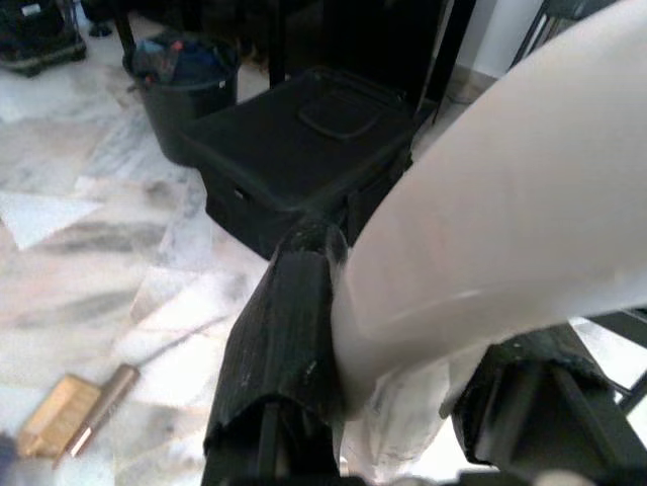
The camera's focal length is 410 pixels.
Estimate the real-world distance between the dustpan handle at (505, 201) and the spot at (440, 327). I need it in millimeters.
The distance is about 24 millimetres.
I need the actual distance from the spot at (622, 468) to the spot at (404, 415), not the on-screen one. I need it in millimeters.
Best guess: 59 millimetres.
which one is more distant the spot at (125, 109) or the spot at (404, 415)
That's the spot at (125, 109).
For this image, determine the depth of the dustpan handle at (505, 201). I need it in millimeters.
That's 61 millimetres.
